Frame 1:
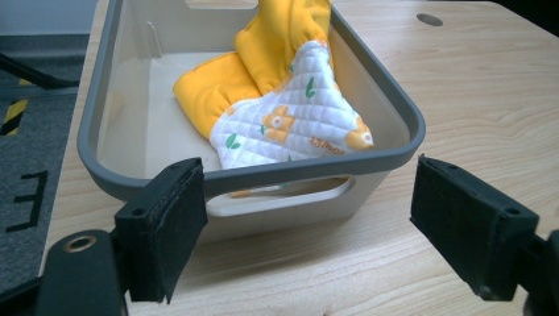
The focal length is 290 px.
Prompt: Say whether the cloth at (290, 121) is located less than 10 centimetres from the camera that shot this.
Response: no

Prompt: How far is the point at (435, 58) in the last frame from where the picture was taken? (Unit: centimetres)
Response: 42.6 centimetres

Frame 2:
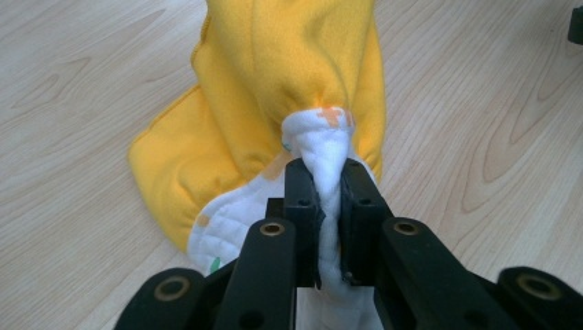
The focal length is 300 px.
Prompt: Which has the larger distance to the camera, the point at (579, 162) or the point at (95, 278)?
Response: the point at (579, 162)

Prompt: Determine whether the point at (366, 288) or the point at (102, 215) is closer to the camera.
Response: the point at (366, 288)

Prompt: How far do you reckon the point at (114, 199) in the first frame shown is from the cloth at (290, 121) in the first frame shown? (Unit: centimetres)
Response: 14.7 centimetres

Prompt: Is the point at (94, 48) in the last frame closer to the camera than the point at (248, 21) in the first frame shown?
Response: yes

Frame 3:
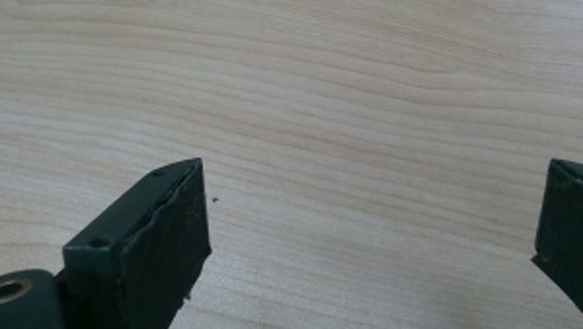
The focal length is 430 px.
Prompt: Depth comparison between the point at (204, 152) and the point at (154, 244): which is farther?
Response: the point at (204, 152)

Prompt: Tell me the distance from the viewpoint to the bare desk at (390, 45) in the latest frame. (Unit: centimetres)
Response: 18.6 centimetres

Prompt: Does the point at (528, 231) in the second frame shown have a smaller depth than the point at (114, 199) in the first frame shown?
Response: yes

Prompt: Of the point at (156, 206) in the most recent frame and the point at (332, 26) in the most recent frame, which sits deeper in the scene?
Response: the point at (332, 26) in the most recent frame

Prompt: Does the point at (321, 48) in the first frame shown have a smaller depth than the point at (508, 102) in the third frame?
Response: no

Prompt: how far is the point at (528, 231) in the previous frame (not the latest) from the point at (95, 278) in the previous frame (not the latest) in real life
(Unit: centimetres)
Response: 25.8 centimetres

